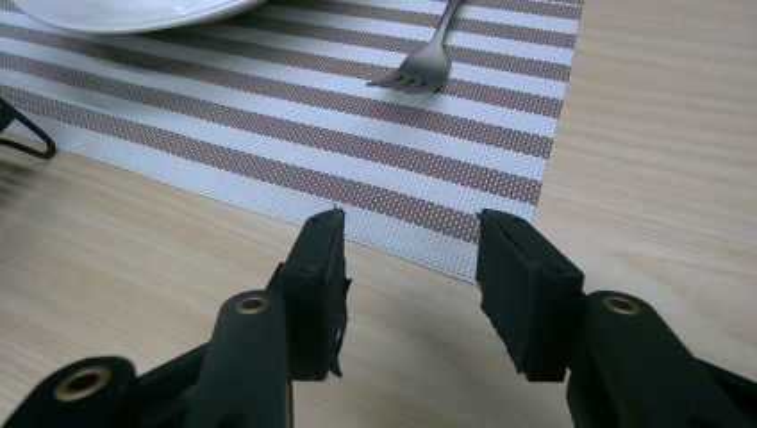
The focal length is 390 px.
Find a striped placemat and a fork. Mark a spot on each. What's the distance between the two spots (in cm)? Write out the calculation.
Striped placemat: at (229, 107), depth ≈ 19.1 cm
Fork: at (418, 77), depth ≈ 18.0 cm
Gap across the image ≈ 9.3 cm
Depth gap = 19.1 - 18.0 = 1.1 cm
Total distance = sqrt(gap across the image^2 + depth gap^2) = sqrt(9.3^2 + 1.1^2) = 9.4 cm
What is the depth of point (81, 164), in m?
0.184
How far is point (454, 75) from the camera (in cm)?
18.4
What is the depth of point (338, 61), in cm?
19.9
